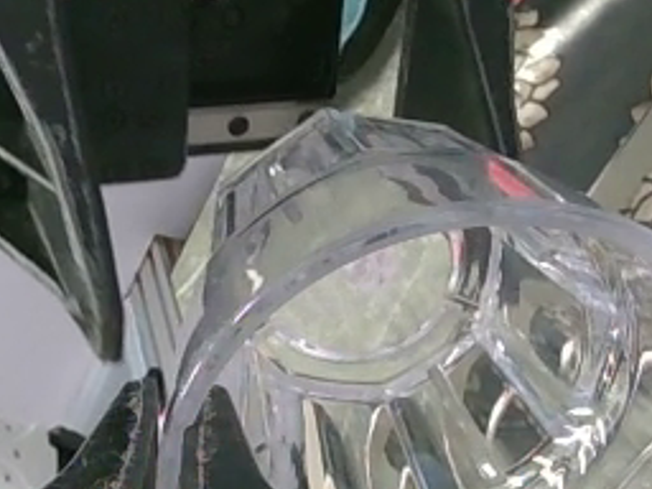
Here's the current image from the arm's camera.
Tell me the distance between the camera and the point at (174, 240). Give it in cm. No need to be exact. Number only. 93
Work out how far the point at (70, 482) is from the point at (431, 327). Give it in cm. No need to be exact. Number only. 10
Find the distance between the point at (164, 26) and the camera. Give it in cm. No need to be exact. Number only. 24
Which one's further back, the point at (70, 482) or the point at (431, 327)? point at (431, 327)
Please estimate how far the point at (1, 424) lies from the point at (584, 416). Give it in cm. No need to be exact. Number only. 52
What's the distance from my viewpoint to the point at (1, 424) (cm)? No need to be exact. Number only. 62
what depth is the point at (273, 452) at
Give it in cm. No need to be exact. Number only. 17
